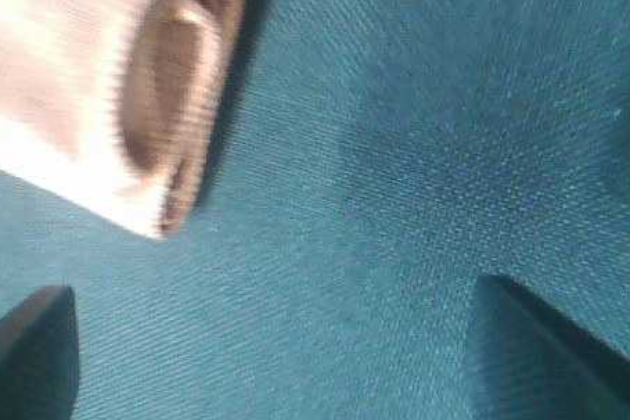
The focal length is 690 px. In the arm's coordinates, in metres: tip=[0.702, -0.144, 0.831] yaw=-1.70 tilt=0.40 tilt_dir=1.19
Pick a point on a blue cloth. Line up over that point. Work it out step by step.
Blue cloth: pixel (468, 96)
Spot straight below the gripper: (374, 189)
Gap right in the picture: about 0.024 m
Gap up in the picture: about 0.028 m
Picture right, in the arm's axes = (cos(yaw), sin(yaw)) = (cos(-1.70), sin(-1.70)) = (-0.129, -0.992)
Picture up, in the arm's axes = (-sin(yaw), cos(yaw)) = (0.992, -0.129)
Move = gap right * picture right + gap up * picture up = 0.024 * (-0.129, -0.992) + 0.028 * (0.992, -0.129) = (0.025, -0.027) m
Target = tip + move = (0.702, -0.144) + (0.025, -0.027) = (0.727, -0.171) m
Distance to move = sqrt(0.025^2 + (-0.027)^2) = 0.037 m
Lined up to begin with (within 0.02 m)? 0.037 >= 0.02, so no
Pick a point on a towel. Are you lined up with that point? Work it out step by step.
Towel: pixel (0, 54)
Spot straight below the gripper: (374, 189)
Gap right in the picture: about -0.104 m
Gap up in the picture: about 0.035 m
Picture right, in the arm's axes = (cos(yaw), sin(yaw)) = (cos(-1.70), sin(-1.70)) = (-0.129, -0.992)
Picture up, in the arm's axes = (-sin(yaw), cos(yaw)) = (0.992, -0.129)
Move = gap right * picture right + gap up * picture up = -0.104 * (-0.129, -0.992) + 0.035 * (0.992, -0.129) = (0.048, 0.099) m
Target = tip + move = (0.702, -0.144) + (0.048, 0.099) = (0.750, -0.045) m
Distance to move = sqrt(0.048^2 + 0.099^2) = 0.110 m
Lined up (within 0.02 m)? 0.110 >= 0.02, so no
